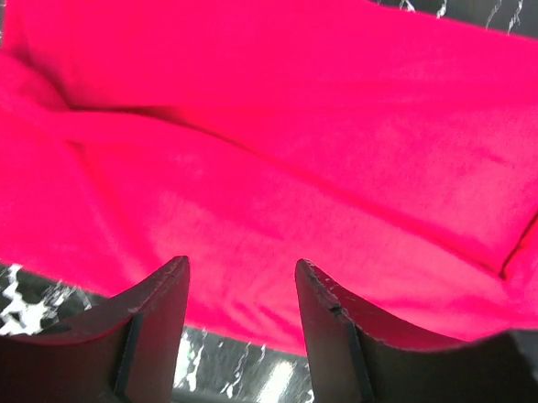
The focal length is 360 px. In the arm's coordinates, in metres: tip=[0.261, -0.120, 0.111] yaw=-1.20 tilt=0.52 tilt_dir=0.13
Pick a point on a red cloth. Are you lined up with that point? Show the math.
Red cloth: pixel (248, 137)
Spot straight below the gripper: (224, 200)
Offset right in the image ≈ 0.016 m
Offset up in the image ≈ 0.041 m
Image right, in the arm's axes = (cos(yaw), sin(yaw)) = (cos(-1.20), sin(-1.20)) = (0.362, -0.932)
Image up, in the arm's axes = (-sin(yaw), cos(yaw)) = (0.932, 0.362)
Move = offset right × image right + offset up × image up = 0.016 × (0.362, -0.932) + 0.041 × (0.932, 0.362) = (0.044, 0.000) m
Target = tip + move = (0.261, -0.120) + (0.044, 0.000) = (0.305, -0.120) m
Distance to move = √(0.044² + 0.000²) = 0.044 m
Lined up (within 0.02 m)? 0.044 ≥ 0.02, so no
